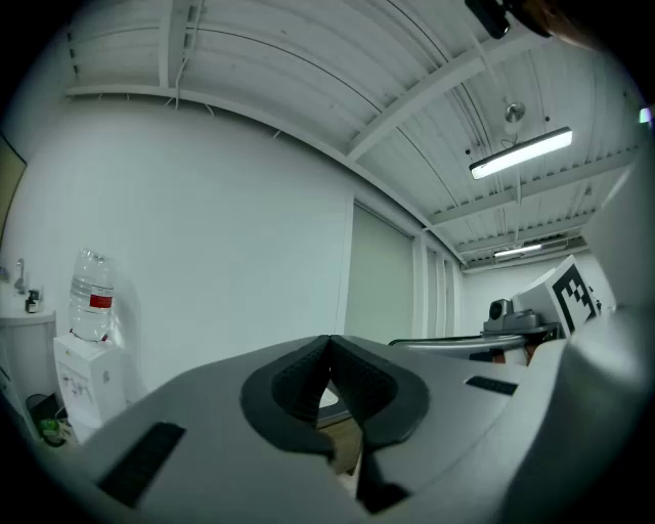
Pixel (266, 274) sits 1.023 m from the camera.
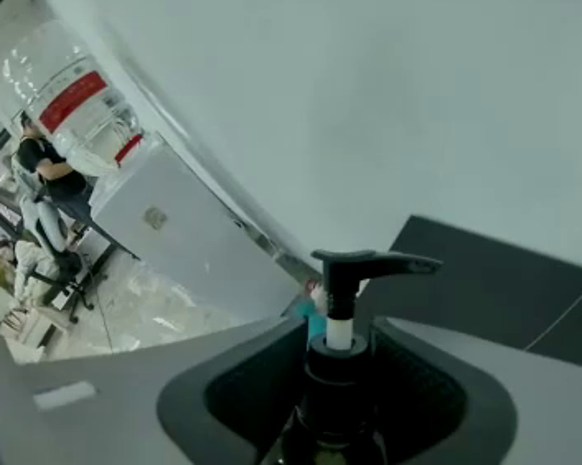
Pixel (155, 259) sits 0.804 m from the camera.
